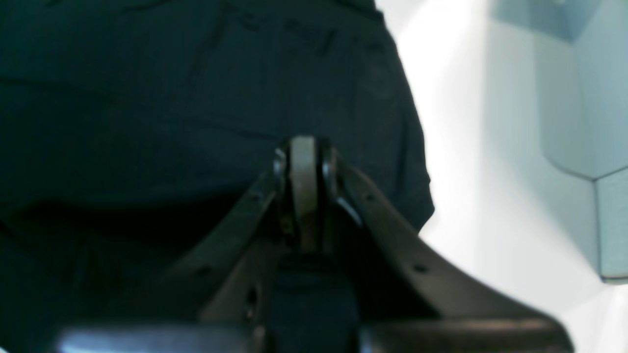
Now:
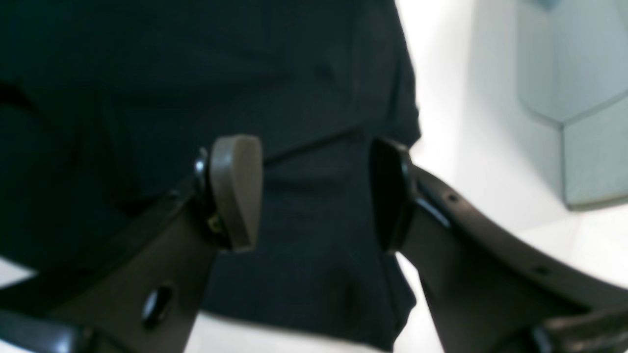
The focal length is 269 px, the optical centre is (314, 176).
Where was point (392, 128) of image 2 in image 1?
[401, 203]
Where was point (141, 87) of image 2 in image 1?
[139, 179]
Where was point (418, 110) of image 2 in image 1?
[428, 177]
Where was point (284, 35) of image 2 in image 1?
[283, 107]
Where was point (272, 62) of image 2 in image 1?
[270, 138]
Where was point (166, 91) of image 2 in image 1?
[163, 181]
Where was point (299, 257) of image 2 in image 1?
out of view
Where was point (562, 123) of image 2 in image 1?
[595, 180]
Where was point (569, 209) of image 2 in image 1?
[604, 282]
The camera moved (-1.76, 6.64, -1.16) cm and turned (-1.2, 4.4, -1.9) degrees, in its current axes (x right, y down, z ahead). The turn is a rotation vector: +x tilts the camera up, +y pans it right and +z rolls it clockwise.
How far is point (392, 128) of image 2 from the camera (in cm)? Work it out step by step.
Same point in image 1: (401, 203)
Lens distortion: small
Without the rotation = (401, 203) rotated by (1.2, -4.4, 1.9) degrees = (378, 199)
Disparity in y = 199 - 128 = 71 px
Pixels from centre = 199 - 176 = 23 px
Depth = (focal length * move down - pixels from centre * move ahead) / disparity = (269 * 6.64 - 23 * (-1.16)) / 71 = (1786.16 - (-26.68)) / 71 = 1812.84 / 71 = 25.5 cm
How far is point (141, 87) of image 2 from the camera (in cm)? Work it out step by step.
Same point in image 1: (139, 179)
Lens distortion: small
Without the rotation = (139, 179) rotated by (1.2, -4.4, 1.9) degrees = (108, 167)
Disparity in y = 167 - 87 = 80 px
Pixels from centre = 167 - 176 = -9 px
Depth = (focal length * move down - pixels from centre * move ahead) / disparity = (269 * 6.64 - (-9) * (-1.16)) / 80 = (1786.16 - 10.44) / 80 = 1775.72 / 80 = 22.2 cm
